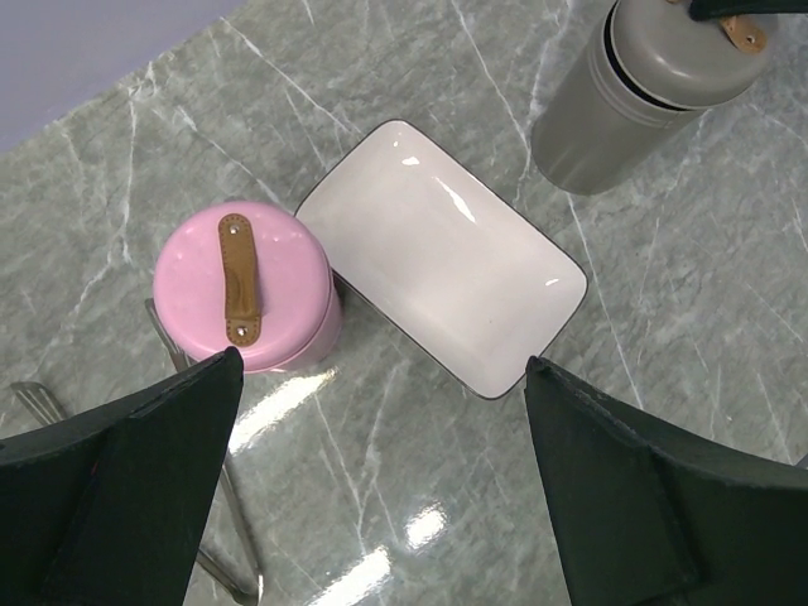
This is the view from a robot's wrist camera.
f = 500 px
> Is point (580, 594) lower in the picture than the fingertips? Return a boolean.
True.
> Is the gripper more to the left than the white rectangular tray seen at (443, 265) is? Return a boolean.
True
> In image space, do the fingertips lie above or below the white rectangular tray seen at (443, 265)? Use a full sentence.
The fingertips appear below the white rectangular tray seen at (443, 265) in the photo.
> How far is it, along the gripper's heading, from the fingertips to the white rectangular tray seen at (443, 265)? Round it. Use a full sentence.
The gripper's remaining advance to be level with the white rectangular tray seen at (443, 265) is 24 centimetres.
